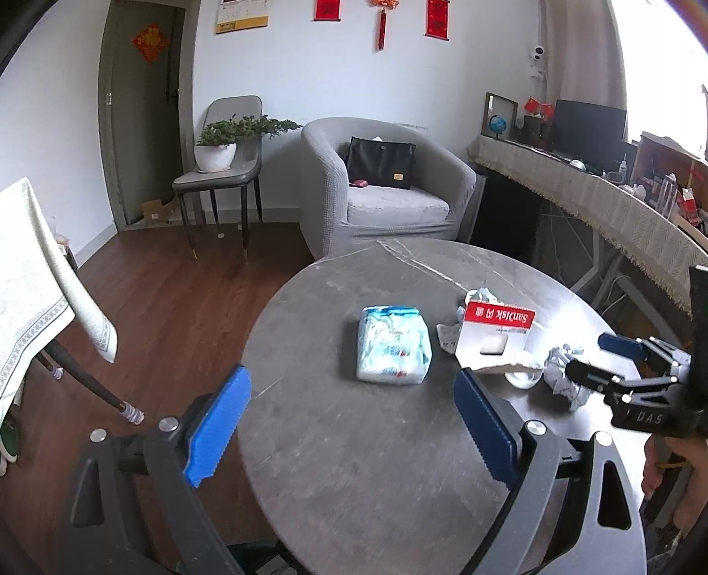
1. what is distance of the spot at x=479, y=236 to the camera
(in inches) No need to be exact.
60 inches
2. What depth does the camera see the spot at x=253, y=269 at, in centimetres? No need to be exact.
123 centimetres
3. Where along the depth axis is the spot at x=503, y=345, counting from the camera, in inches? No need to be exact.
8 inches
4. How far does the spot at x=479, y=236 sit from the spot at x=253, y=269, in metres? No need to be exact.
1.28 metres
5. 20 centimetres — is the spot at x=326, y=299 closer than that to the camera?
no
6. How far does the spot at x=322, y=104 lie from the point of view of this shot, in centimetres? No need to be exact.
128 centimetres
